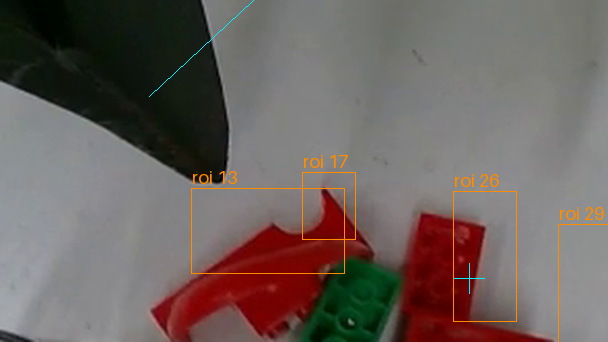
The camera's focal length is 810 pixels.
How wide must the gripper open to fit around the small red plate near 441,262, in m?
0.017

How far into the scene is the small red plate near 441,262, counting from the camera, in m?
0.189

